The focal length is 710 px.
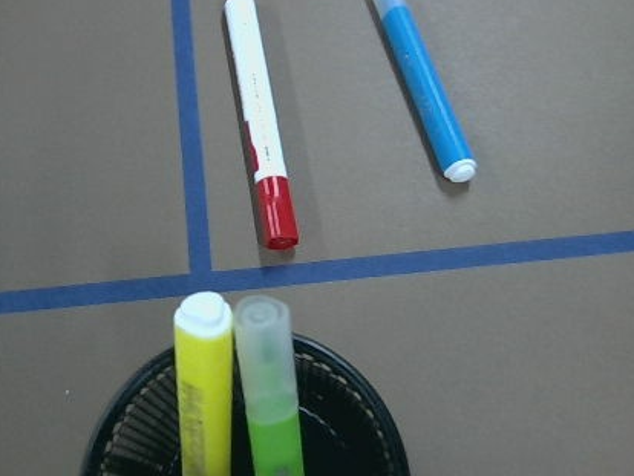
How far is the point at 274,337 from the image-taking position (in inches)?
7.48

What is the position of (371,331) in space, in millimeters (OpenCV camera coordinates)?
(23, 40, 306)

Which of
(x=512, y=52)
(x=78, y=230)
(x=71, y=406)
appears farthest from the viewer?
(x=512, y=52)

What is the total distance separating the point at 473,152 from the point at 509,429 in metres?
0.13

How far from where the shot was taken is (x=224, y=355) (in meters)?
0.19

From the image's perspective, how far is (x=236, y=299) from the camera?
309 mm

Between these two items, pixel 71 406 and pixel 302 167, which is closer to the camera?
pixel 71 406

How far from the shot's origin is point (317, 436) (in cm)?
28.0

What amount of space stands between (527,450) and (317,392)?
98mm

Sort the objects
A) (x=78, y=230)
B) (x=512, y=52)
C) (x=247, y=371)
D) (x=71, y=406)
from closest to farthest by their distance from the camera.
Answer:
1. (x=247, y=371)
2. (x=71, y=406)
3. (x=78, y=230)
4. (x=512, y=52)

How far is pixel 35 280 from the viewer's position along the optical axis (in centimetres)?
31.0

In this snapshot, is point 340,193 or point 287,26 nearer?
point 340,193

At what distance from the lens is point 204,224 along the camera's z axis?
32.2cm

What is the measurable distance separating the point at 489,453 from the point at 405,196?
0.12 m

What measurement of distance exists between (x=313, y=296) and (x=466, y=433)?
0.281 ft

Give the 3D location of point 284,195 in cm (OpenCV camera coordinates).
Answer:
(-1.5, -1.9, 31.7)

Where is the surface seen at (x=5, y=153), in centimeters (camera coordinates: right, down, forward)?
(-14.8, -4.0, 33.3)

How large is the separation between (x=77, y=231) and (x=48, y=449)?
9.5 cm

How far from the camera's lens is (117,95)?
13.63 inches

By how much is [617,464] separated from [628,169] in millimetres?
136

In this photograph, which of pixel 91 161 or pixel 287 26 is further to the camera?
pixel 287 26

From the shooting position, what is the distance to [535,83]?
1.161 ft

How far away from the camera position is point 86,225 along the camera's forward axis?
0.32m
